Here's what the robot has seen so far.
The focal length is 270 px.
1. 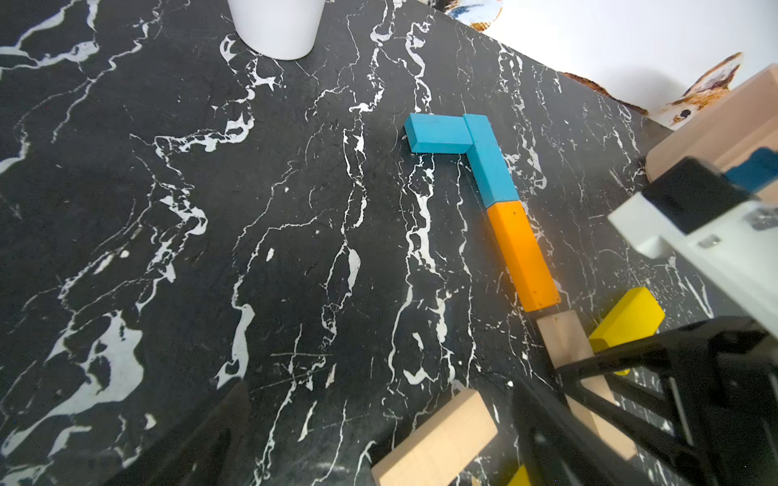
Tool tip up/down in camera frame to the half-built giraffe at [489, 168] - Up.
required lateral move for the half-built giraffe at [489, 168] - Right.
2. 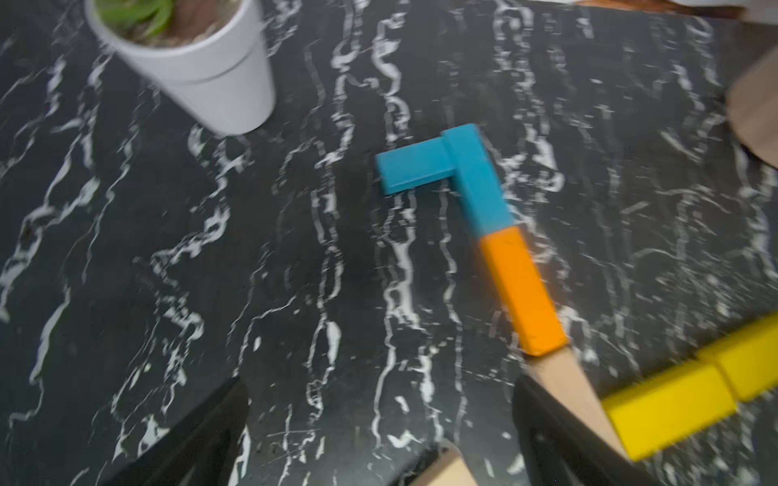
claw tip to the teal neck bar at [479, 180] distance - 0.171 m.
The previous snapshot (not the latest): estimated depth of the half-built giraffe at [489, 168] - 0.243 m.
